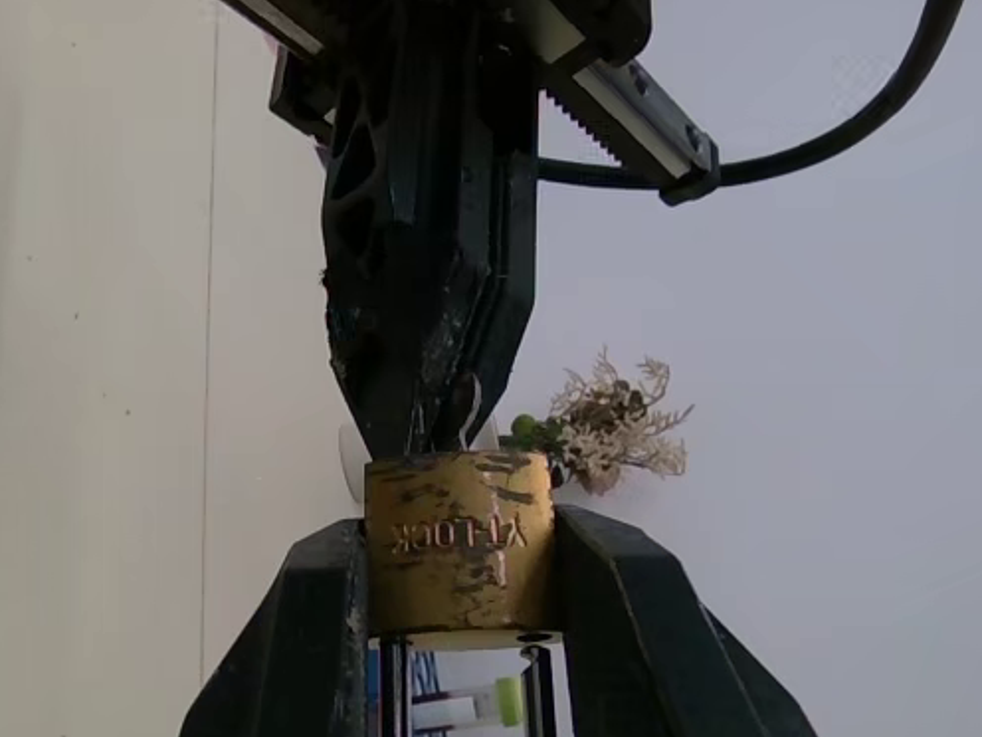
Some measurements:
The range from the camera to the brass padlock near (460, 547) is 3.7 in.
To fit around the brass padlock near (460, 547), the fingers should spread 0.9 in.
